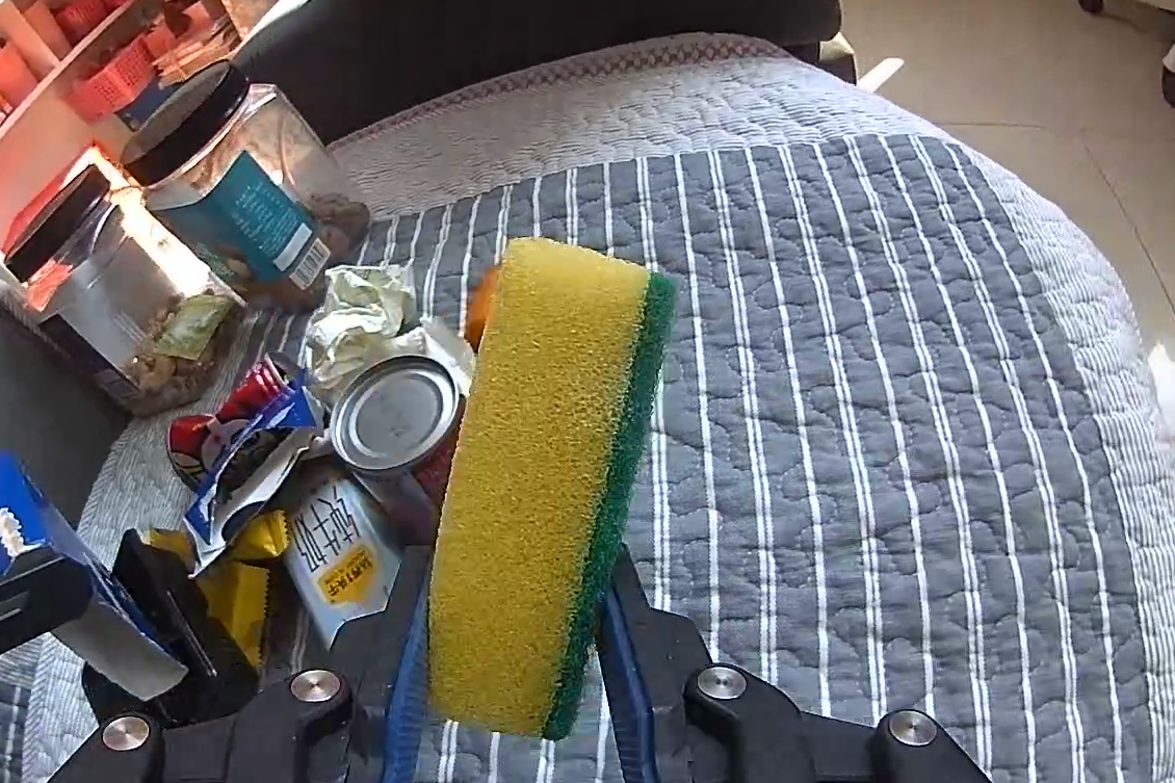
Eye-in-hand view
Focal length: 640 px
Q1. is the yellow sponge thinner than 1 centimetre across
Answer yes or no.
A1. No.

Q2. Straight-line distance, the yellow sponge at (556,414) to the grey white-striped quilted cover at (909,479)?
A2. Approx. 20.3 centimetres.

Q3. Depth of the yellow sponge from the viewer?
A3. Approx. 10.6 centimetres.

